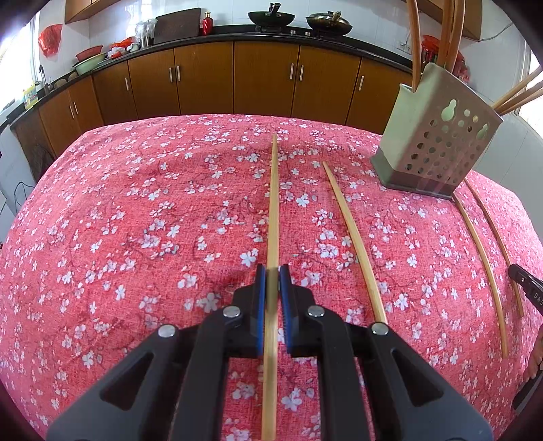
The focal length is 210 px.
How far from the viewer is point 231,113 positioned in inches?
49.17

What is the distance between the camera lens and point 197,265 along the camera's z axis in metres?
0.13

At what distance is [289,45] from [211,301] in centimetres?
130.8

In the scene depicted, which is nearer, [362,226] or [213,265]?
[213,265]

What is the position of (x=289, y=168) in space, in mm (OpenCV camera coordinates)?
(20, -53, 201)

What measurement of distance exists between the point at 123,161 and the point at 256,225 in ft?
0.60

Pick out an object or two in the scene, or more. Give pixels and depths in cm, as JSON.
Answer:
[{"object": "loose chopstick", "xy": [353, 237], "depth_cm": 15.0}, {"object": "holder", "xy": [437, 145], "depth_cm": 15.1}, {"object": "red flowered tablecloth", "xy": [135, 221], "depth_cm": 14.6}]

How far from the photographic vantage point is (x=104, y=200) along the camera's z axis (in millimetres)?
156

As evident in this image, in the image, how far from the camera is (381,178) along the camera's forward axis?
0.21 meters

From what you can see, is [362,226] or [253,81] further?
[253,81]

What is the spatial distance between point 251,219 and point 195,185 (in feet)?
0.21

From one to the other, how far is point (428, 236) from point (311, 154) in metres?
0.15

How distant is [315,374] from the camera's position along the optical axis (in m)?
0.09

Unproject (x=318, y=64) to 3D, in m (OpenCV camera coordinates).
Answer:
(0.285, -0.933, 0.959)

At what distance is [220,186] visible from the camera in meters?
0.18

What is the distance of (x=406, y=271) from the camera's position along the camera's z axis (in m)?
0.14

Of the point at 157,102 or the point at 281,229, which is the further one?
the point at 157,102

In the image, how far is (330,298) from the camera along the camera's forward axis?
0.12 meters
